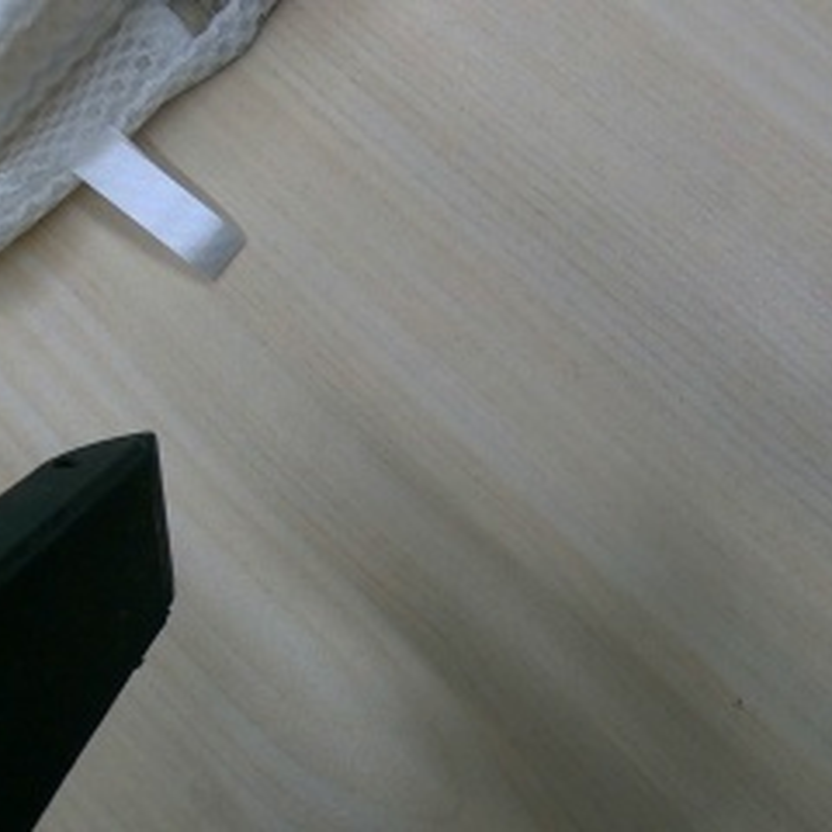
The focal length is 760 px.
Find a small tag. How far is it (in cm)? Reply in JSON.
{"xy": [119, 171], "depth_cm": 13.9}
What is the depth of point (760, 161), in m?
0.134
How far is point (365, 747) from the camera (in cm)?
13.1
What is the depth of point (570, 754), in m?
0.128
